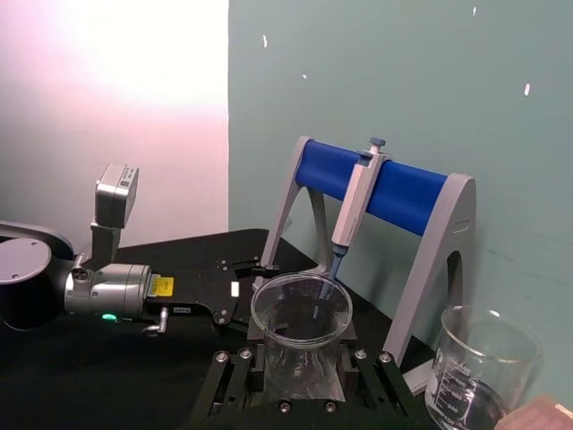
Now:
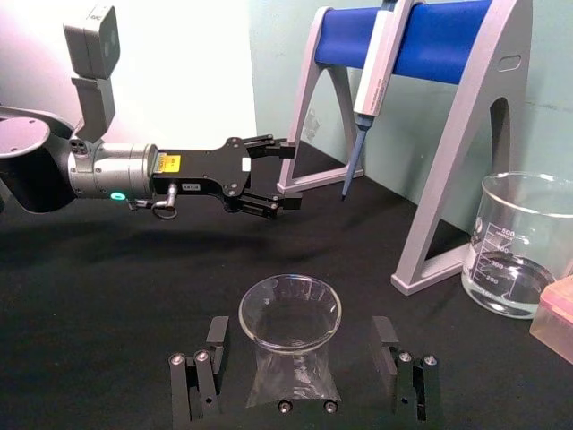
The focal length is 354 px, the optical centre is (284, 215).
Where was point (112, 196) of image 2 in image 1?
[103, 317]
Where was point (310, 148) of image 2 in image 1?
[284, 242]
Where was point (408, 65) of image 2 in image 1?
[379, 209]
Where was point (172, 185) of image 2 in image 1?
[164, 309]
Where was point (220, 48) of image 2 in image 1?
[202, 139]
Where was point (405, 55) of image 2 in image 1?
[376, 200]
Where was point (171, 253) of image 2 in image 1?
[149, 363]
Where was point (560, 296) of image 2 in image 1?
out of view
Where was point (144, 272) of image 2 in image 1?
[121, 386]
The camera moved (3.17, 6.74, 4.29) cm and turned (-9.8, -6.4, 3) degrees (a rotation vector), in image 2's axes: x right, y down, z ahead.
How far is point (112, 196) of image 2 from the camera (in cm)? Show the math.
In image 1: (103, 317)
Lens distortion: small
Without the rotation = (103, 317) rotated by (9.8, 6.4, -3) degrees = (159, 258)
Disparity in y = 258 − 196 = 62 px
Pixels from centre = 258 − 215 = 43 px
Depth = (focal length × move down − pixels from centre × move ahead) / disparity = (354 × 6.74 − 43 × 4.29) / 62 = (2385.96 − 184.47) / 62 = 2201.49 / 62 = 35.5 cm
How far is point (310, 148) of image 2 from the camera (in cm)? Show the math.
In image 1: (284, 242)
Lens distortion: small
Without the rotation = (284, 242) rotated by (9.8, 6.4, -3) degrees = (324, 180)
Disparity in y = 180 − 148 = 32 px
Pixels from centre = 180 − 215 = -35 px
Depth = (focal length × move down − pixels from centre × move ahead) / disparity = (354 × 6.74 − (-35) × 4.29) / 32 = (2385.96 − (-150.15)) / 32 = 2536.11 / 32 = 79.3 cm
